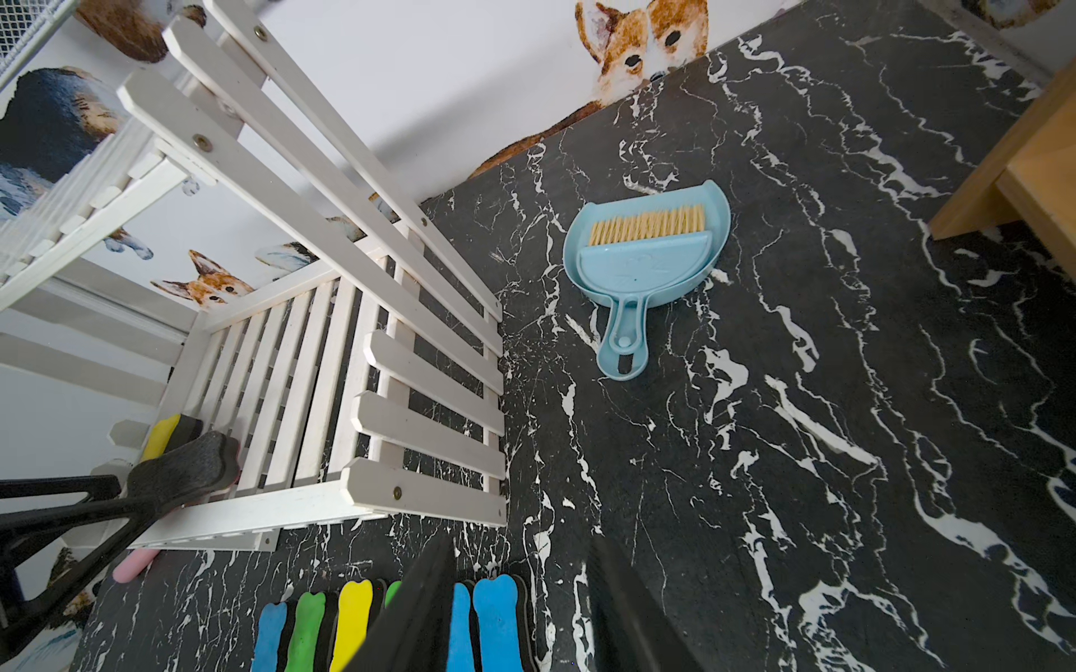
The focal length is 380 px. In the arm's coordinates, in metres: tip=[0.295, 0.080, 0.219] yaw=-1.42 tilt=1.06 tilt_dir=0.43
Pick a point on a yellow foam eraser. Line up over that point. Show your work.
Yellow foam eraser: at (356, 596)
Spot straight below the gripper: (657, 570)
Offset right in the image ~ -0.252 m
Offset up in the image ~ -0.018 m
Image right, in the arm's axes = (cos(yaw), sin(yaw)) = (cos(-1.42), sin(-1.42)) = (0.150, -0.989)
Image up, in the arm's axes = (-sin(yaw), cos(yaw)) = (0.989, 0.150)
Move = offset right * image right + offset up * image up = -0.252 * (0.150, -0.989) + (-0.018) * (0.989, 0.150) = (-0.056, 0.247) m
Goal = tip + move = (0.295, 0.080) + (-0.056, 0.247) = (0.239, 0.327) m
Distance to move = sqrt((-0.056)**2 + 0.247**2) = 0.253 m
Lined up before moving (within 0.02 m)? 0.253 >= 0.02, so no
